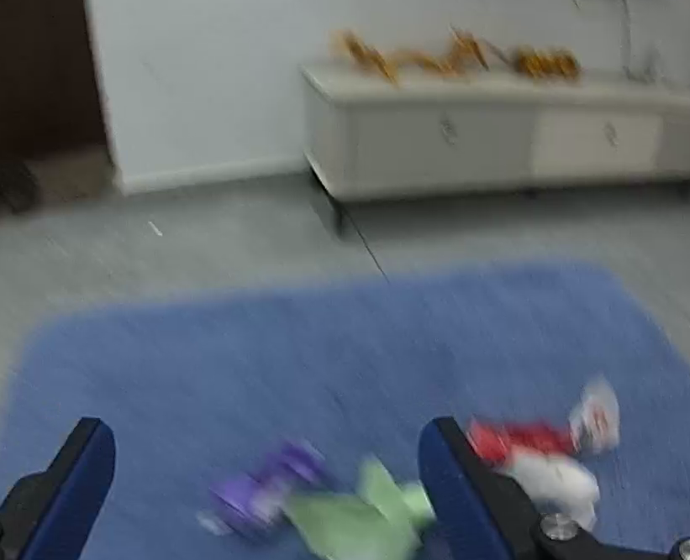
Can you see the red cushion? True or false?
false
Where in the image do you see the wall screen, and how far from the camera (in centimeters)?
wall screen not visible
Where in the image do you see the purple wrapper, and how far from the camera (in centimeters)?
(x=264, y=489), 28cm
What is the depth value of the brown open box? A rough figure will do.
not in this picture
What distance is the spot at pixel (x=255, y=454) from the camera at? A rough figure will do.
33cm
